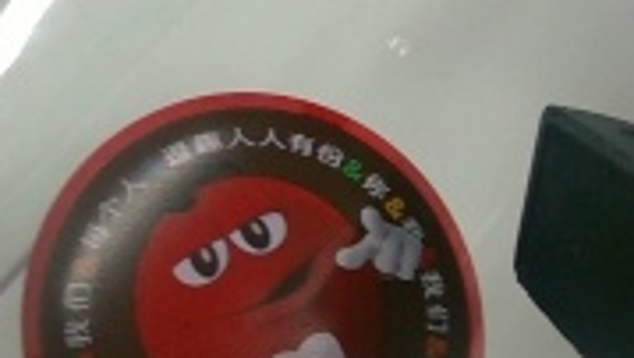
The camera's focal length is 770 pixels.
<question>Depth of point <26, 72> from the viewer? A rough figure will do. Don't use digits.</question>
<answer>Eighteen centimetres.</answer>
<question>Now determine: point <154, 136> or point <33, 221>, which is farther from the camera?</question>
<answer>Point <33, 221>.</answer>
<question>Distance, point <561, 19> to point <256, 324>? A rough figure will do. Don't use digits.</question>
<answer>Sixteen centimetres.</answer>
